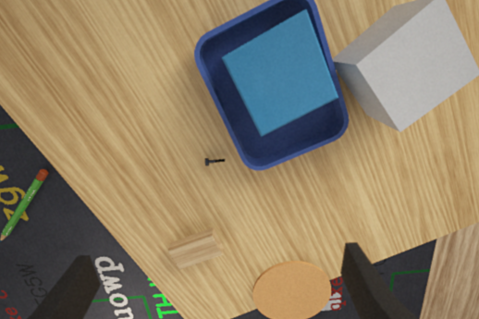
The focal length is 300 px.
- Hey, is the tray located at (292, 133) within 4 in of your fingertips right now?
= No.
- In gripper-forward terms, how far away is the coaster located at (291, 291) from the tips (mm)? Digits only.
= 152
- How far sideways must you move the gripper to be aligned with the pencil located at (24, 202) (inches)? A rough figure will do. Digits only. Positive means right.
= -8
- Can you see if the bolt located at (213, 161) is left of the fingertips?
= Yes.
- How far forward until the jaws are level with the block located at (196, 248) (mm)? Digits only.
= 145
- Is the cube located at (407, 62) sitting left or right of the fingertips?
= right
